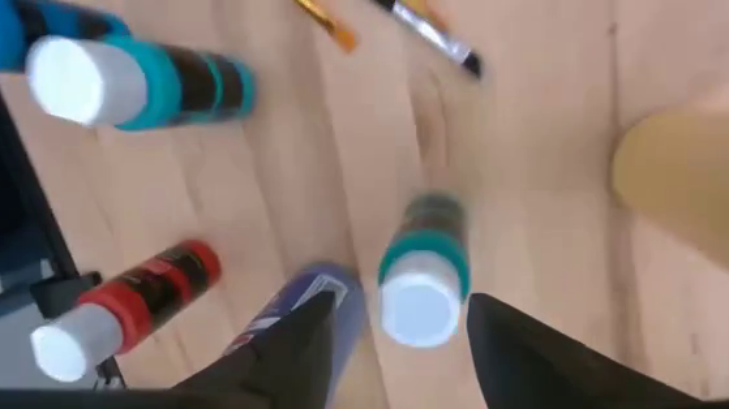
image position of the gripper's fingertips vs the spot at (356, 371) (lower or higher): Higher
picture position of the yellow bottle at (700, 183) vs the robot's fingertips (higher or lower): Higher
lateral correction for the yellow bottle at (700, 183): Right
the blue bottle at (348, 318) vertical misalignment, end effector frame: Down: 58 mm
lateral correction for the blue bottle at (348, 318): Left
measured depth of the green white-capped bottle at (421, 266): 135 mm
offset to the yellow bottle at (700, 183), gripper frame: Right: 93 mm / up: 26 mm / forward: 34 mm
